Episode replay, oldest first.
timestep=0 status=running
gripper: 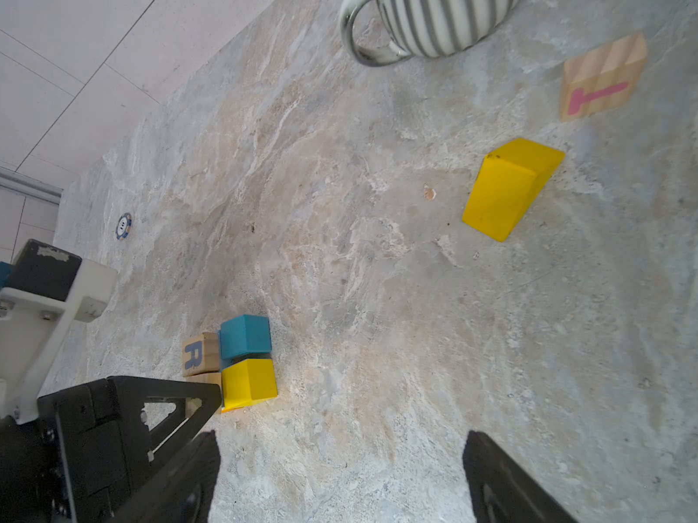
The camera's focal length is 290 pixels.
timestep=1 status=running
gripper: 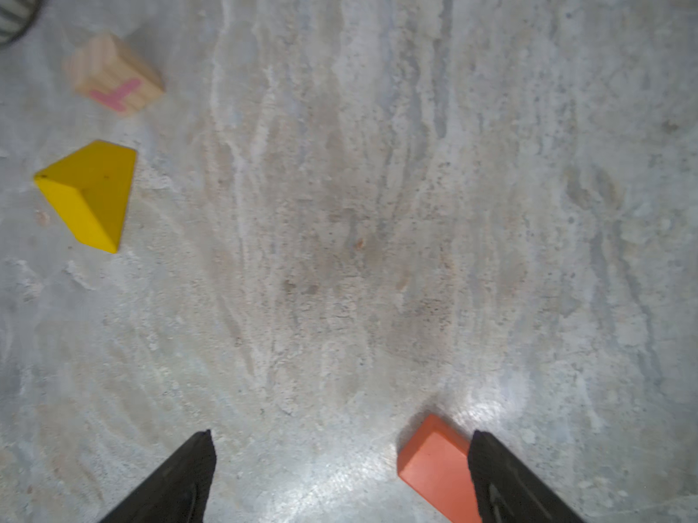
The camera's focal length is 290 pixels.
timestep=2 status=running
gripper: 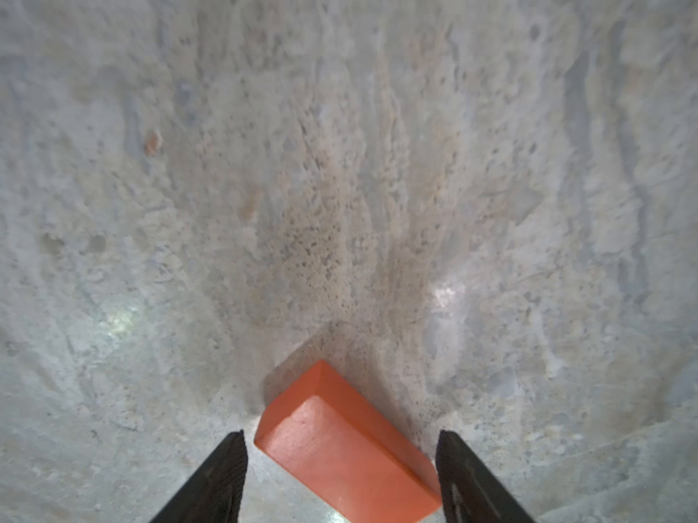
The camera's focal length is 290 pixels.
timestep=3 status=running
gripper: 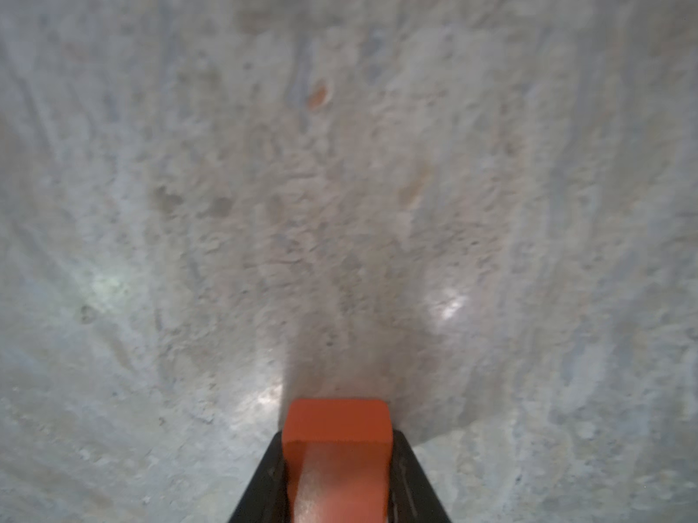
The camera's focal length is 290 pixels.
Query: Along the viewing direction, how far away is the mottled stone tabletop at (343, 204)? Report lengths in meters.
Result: 0.073
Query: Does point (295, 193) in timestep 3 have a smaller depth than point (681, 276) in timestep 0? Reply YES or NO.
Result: YES
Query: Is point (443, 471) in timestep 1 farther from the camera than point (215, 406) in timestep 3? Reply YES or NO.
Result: YES
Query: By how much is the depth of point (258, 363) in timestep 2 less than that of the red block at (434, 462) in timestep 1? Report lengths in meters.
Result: 0.035
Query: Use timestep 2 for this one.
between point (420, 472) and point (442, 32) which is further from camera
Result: point (420, 472)
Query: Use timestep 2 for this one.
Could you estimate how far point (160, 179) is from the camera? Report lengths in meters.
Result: 0.081
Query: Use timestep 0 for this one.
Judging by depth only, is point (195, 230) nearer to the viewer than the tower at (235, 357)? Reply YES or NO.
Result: NO
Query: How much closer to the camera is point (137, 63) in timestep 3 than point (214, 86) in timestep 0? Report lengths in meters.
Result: 0.340
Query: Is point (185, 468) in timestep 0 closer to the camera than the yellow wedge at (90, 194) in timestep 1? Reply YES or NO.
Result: YES
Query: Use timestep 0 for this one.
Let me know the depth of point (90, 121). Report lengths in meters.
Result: 0.523
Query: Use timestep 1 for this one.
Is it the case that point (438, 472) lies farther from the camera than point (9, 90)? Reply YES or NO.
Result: NO
